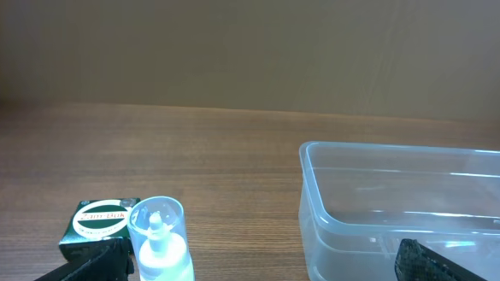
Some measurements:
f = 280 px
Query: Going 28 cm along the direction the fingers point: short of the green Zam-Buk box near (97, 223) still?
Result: no
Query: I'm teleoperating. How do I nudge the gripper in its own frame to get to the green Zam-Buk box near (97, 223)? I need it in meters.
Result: left 0.170 m, down 0.114 m and forward 0.150 m
